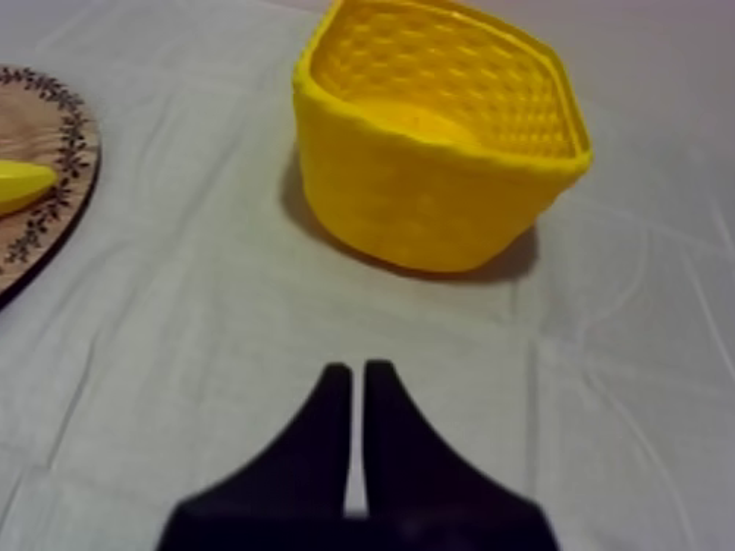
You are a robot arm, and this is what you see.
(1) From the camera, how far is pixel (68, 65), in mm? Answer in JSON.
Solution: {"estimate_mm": 432}
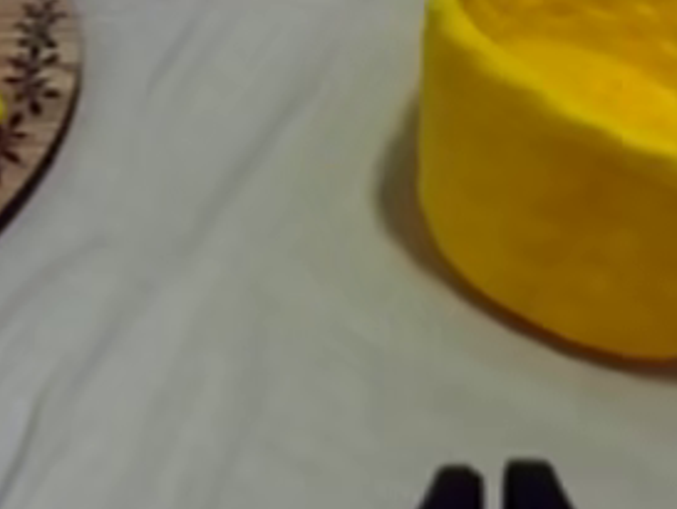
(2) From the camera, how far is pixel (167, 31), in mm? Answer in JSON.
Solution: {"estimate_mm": 428}
